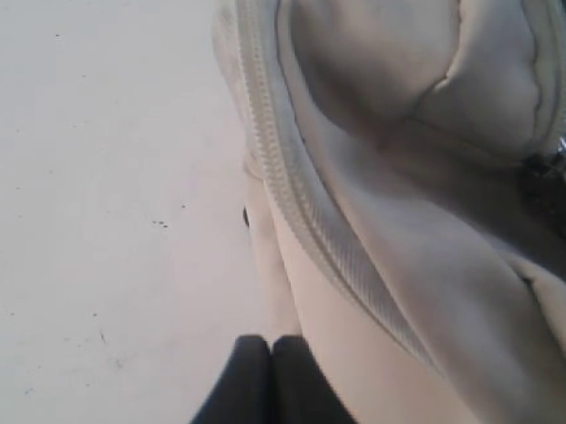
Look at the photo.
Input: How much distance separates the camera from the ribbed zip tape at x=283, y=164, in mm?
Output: 137 mm.
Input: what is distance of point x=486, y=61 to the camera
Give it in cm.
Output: 15.5 cm.
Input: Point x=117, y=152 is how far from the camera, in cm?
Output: 33.8 cm.
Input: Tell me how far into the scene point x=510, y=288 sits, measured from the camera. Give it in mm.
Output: 148 mm.
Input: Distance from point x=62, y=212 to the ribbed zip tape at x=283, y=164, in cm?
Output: 20.1 cm.
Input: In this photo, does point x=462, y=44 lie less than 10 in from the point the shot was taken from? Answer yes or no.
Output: Yes.
